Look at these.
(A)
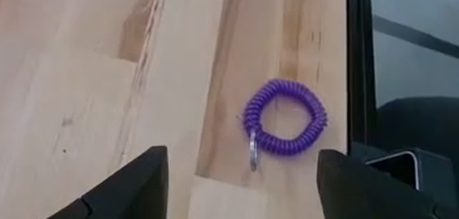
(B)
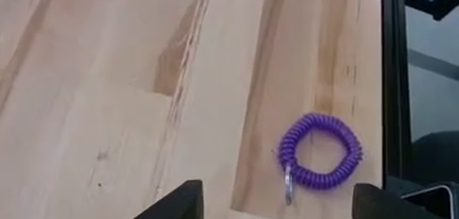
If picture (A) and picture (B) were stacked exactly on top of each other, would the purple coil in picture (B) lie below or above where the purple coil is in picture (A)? below
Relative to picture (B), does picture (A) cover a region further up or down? down
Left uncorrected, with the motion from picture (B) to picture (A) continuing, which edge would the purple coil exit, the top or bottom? top
